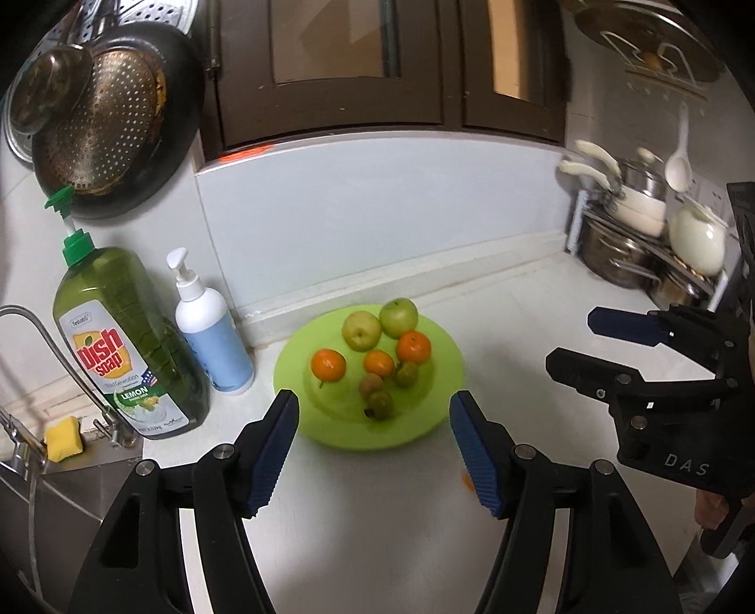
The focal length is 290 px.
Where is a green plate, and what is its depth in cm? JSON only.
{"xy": [331, 412], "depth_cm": 29.9}
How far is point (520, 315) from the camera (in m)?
0.423
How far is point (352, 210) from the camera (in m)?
0.358
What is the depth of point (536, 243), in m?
0.537
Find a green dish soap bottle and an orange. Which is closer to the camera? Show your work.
Green dish soap bottle: pixel (132, 353), depth ≈ 19.6 cm
Orange: pixel (378, 363), depth ≈ 32.2 cm
Depths: 19.6 < 32.2
Closer to the camera: green dish soap bottle
